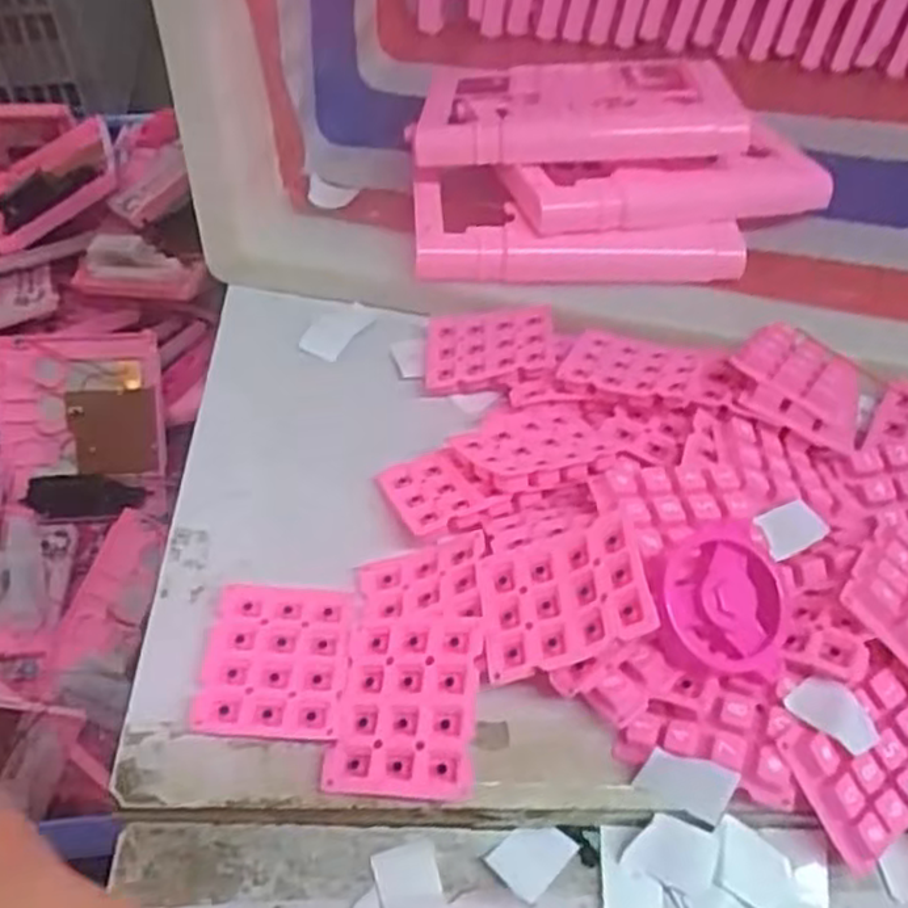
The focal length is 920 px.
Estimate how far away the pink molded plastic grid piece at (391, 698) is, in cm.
31.1
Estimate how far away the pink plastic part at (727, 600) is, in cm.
31.3
